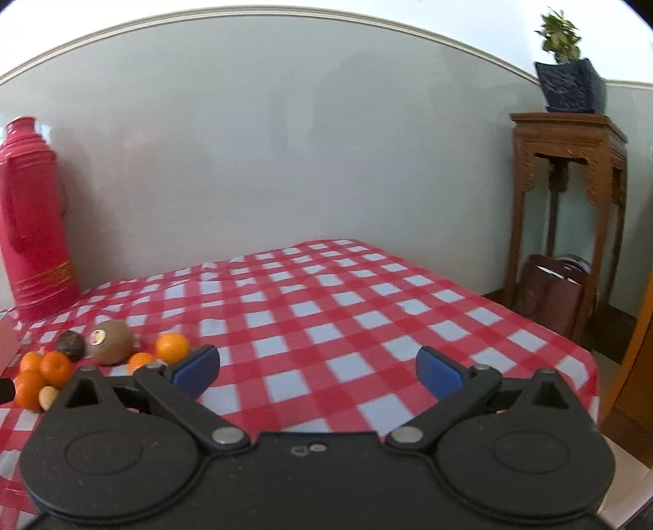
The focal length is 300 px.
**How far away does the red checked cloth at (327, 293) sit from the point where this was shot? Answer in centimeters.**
39.4

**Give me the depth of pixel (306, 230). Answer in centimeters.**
63.9

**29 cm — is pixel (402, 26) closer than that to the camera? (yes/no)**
No

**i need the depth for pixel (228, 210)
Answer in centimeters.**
57.1

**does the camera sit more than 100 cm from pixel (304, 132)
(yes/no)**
No

